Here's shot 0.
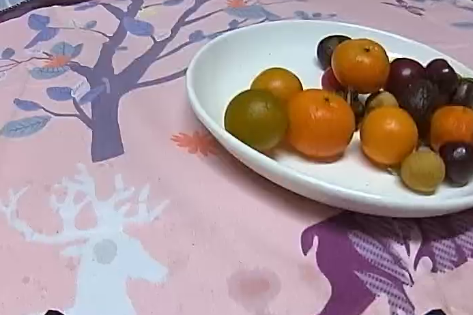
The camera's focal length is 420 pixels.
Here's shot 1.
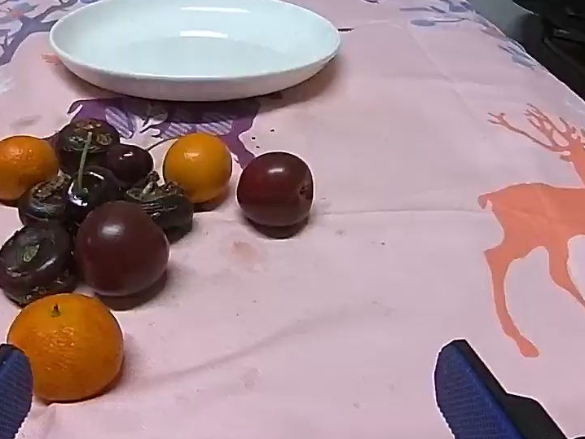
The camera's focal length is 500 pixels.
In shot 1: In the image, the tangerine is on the left.
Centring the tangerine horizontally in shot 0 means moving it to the left.
